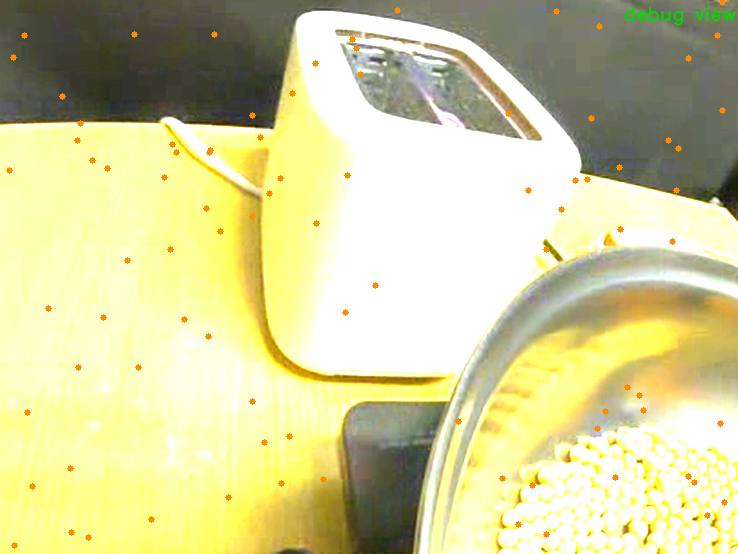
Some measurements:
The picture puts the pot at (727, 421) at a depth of 234 millimeters.
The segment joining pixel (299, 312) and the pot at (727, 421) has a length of 223 millimeters.
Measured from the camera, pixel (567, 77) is 689 millimeters away.
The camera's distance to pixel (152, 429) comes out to 282 millimeters.
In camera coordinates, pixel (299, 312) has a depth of 301 millimeters.
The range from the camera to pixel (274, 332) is 327 millimeters.
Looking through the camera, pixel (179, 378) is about 313 millimeters away.
